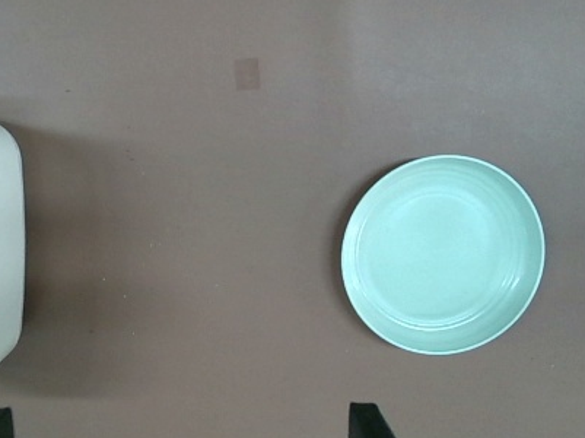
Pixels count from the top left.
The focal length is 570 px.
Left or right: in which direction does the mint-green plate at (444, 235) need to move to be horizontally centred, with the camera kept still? left
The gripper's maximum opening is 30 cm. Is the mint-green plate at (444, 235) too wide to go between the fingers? no
